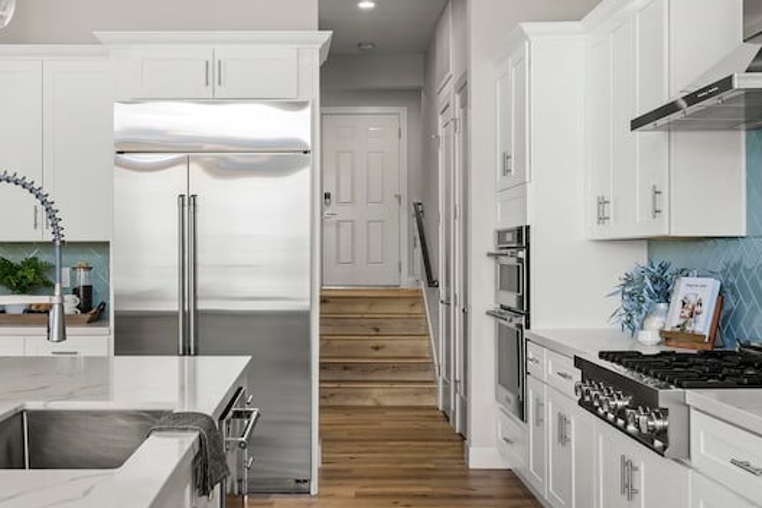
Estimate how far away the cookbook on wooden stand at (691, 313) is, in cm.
350.4
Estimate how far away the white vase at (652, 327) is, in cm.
365.2
